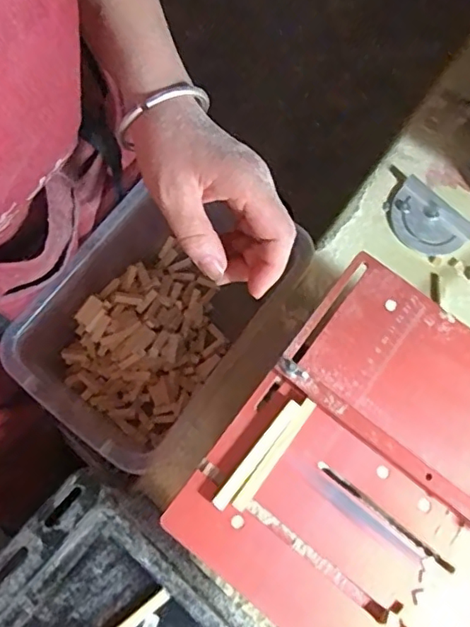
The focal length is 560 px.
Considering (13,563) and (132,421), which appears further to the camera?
(132,421)

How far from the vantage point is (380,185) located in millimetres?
566

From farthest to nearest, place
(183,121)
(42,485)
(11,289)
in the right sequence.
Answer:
(42,485), (11,289), (183,121)

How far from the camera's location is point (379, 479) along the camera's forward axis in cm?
39.0

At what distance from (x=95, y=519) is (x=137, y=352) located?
6.42 inches

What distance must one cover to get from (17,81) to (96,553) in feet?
1.225

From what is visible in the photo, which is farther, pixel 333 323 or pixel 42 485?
pixel 42 485

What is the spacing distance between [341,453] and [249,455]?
0.063 meters

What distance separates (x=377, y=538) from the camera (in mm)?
381

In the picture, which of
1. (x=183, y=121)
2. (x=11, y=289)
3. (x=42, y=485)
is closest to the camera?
(x=183, y=121)

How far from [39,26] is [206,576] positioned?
1.339 feet

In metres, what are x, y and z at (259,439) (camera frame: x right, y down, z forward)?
(0.016, 0.085, 0.387)

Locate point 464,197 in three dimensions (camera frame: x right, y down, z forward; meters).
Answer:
(0.233, -0.119, 0.569)

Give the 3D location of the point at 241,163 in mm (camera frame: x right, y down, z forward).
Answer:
(4, -95, 344)

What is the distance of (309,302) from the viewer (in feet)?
1.721

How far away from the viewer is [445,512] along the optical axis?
0.387m

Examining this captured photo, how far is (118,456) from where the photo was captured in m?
0.463

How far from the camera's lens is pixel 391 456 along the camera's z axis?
1.250ft

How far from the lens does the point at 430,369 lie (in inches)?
16.06

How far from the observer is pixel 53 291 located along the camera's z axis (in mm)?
506

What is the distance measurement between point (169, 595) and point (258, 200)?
33.2 centimetres

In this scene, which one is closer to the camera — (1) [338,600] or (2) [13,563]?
(1) [338,600]

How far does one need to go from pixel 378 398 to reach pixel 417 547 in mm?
96
